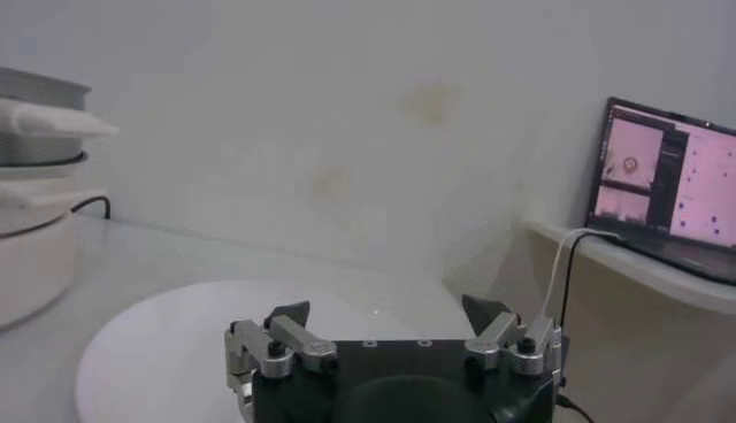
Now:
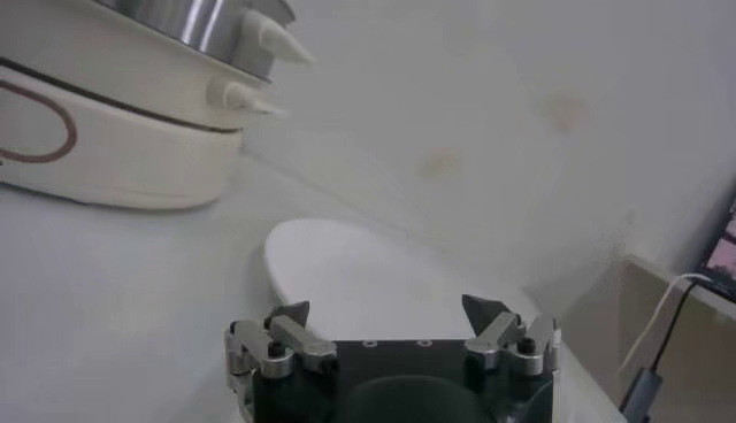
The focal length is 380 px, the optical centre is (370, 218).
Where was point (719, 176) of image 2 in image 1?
[583, 130]
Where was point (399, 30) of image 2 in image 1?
[246, 60]
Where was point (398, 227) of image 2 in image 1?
[302, 254]
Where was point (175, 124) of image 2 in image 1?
out of view
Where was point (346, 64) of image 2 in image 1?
[202, 106]
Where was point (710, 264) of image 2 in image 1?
[596, 212]
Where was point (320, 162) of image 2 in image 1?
[204, 211]
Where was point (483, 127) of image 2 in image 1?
[357, 136]
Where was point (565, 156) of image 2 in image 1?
[443, 145]
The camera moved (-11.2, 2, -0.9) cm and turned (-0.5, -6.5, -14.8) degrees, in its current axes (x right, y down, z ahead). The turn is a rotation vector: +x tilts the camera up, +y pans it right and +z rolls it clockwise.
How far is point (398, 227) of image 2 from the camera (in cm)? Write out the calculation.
In image 1: (302, 254)
Lens distortion: small
With the camera's turn undone = (302, 254) rotated by (0.5, 6.5, 14.8) degrees = (339, 237)
Disparity in x = 339 - 398 = -59 px
Pixels from centre = 339 - 370 = -31 px
Depth = (focal length * move right - pixels from centre * move ahead) / disparity = (380 * (-11.2) - (-31) * (-0.9)) / (-59) = (-4256 - 27.9) / (-59) = -4283.9 / (-59) = 72.6 cm
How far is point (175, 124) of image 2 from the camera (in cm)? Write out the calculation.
In image 1: out of view, so can't triangulate
Estimated depth ~ 31.5 cm
